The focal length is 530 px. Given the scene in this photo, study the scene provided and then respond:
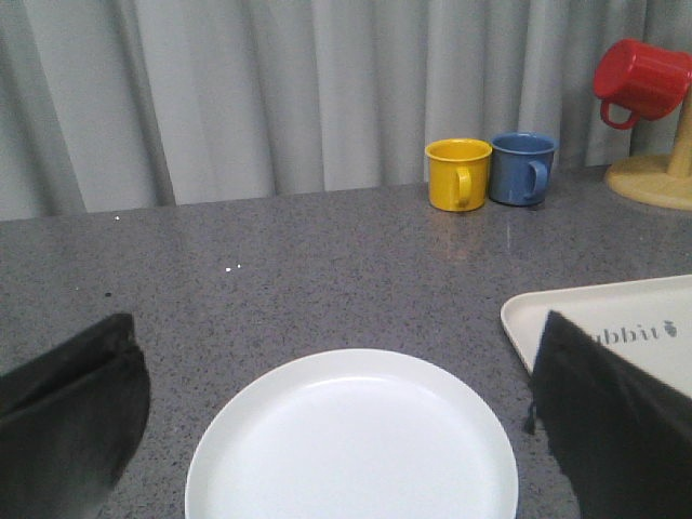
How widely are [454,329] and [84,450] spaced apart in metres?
0.385

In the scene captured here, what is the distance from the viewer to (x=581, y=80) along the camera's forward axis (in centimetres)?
69.2

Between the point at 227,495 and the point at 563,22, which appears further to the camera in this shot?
the point at 563,22

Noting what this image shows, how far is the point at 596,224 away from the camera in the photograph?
22.69 inches

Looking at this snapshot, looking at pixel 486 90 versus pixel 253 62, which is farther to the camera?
pixel 486 90

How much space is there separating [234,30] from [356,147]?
7.99 inches

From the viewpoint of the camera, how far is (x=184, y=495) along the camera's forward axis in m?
0.321

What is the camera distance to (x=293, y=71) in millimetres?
658

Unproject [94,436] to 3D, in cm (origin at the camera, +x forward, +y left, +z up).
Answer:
(7.9, 3.7, -2.9)

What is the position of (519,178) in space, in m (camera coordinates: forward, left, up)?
(0.610, -0.198, 0.065)

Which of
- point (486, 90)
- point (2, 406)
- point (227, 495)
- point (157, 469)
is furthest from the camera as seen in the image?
point (486, 90)

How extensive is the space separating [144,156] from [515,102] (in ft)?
1.590

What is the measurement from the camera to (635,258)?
50.9 centimetres

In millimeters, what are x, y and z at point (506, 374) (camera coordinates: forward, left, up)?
(390, -117, -102)

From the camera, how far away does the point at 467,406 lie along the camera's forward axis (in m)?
0.347

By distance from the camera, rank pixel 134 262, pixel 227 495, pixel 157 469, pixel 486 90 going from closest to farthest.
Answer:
pixel 227 495 → pixel 157 469 → pixel 134 262 → pixel 486 90

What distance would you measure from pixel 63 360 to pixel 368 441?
0.979 feet

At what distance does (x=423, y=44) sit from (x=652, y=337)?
0.425m

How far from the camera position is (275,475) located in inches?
12.85

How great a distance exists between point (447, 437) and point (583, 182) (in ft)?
1.504

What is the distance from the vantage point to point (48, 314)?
1.631 ft

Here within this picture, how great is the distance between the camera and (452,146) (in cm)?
65.1

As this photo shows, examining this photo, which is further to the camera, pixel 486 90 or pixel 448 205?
pixel 486 90
